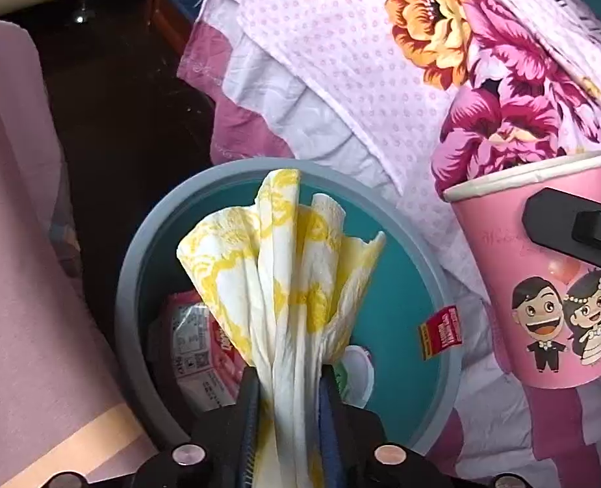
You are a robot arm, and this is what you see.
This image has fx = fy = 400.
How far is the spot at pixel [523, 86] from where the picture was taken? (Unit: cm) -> 26.2
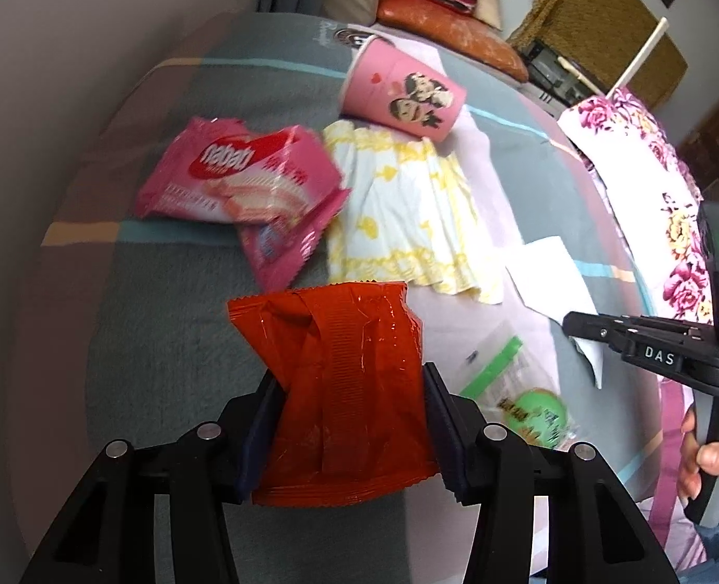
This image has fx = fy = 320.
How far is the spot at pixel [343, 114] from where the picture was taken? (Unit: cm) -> 23.3
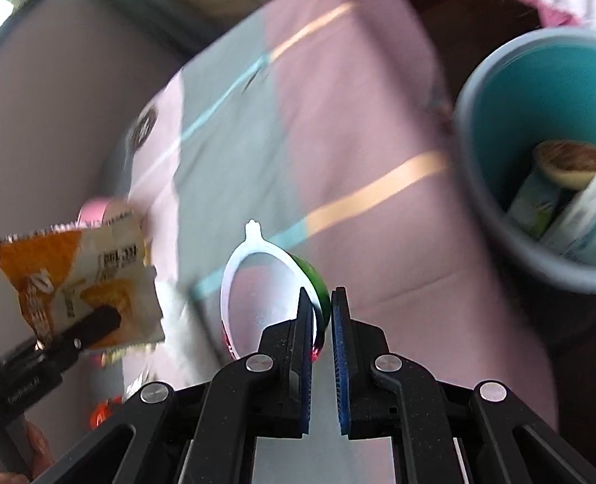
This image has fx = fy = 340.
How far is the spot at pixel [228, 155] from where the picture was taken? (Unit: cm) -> 31.5
